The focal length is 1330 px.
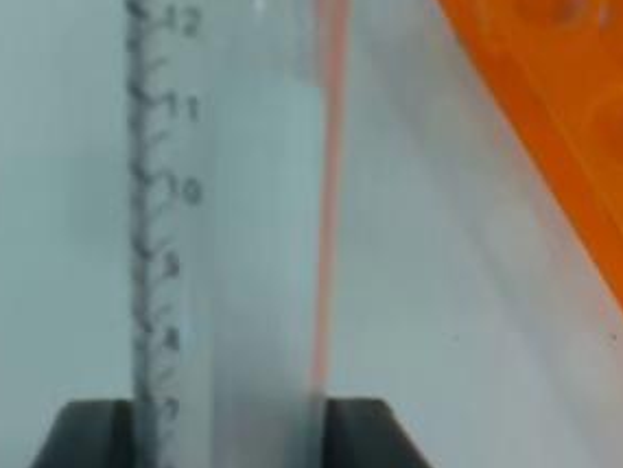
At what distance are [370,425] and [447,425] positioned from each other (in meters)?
0.232

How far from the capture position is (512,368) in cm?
33.4

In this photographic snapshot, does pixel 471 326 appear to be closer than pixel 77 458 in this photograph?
No

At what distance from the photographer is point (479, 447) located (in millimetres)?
329

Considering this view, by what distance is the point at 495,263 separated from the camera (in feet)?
1.127

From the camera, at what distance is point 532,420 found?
12.96 inches

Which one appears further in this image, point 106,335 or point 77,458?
point 106,335

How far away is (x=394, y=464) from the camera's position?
0.098 metres

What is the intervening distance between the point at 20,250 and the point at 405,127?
4.41 inches

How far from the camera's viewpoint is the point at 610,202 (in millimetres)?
287

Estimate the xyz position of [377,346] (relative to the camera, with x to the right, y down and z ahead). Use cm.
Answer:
(1.6, 2.8, 34.2)

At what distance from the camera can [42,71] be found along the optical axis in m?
0.387

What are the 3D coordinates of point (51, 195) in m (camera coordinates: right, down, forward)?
(-0.074, -0.011, 0.373)

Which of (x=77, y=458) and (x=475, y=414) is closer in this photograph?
(x=77, y=458)

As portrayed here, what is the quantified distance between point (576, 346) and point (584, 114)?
0.063 m

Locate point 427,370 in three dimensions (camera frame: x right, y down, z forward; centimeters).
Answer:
(2.8, 3.4, 33.7)

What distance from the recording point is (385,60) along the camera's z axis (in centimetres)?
36.8

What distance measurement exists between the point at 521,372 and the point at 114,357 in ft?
0.343

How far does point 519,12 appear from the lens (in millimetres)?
310

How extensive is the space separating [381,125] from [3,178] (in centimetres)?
10.9

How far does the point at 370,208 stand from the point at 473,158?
30mm
